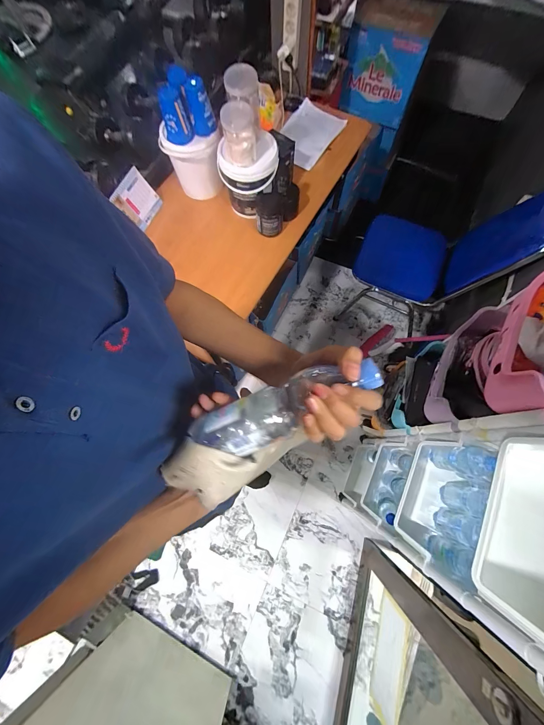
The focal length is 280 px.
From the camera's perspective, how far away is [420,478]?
87.6 centimetres

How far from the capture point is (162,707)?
45.31 inches

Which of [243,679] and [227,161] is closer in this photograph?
[227,161]

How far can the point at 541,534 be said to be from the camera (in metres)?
0.547

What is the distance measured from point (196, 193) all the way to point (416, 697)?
8.823 ft

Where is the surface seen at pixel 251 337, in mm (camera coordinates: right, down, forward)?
(-29, -35, 397)

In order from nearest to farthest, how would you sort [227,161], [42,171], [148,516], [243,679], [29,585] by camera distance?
[42,171]
[29,585]
[148,516]
[227,161]
[243,679]

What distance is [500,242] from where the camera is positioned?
4.429 feet

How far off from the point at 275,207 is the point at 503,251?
1.138 m

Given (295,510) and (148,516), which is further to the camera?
(295,510)

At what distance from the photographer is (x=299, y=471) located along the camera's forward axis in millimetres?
1609

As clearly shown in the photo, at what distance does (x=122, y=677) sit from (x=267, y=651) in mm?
665

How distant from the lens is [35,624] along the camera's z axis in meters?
0.316

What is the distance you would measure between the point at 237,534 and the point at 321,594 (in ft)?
1.708

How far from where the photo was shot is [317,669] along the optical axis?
140.2 centimetres

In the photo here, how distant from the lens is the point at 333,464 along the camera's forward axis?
161.0 centimetres

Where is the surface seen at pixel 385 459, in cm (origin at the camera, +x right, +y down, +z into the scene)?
(49.0, 41.9, 120.6)

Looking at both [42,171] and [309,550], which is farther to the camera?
[309,550]

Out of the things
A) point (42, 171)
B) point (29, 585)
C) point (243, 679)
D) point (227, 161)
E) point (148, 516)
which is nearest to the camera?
point (42, 171)

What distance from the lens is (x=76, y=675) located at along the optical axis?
4.001 feet

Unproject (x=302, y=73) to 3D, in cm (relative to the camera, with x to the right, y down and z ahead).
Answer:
(14.7, -137.4, 133.1)

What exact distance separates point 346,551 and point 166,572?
97.7 cm

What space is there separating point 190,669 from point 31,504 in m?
1.705
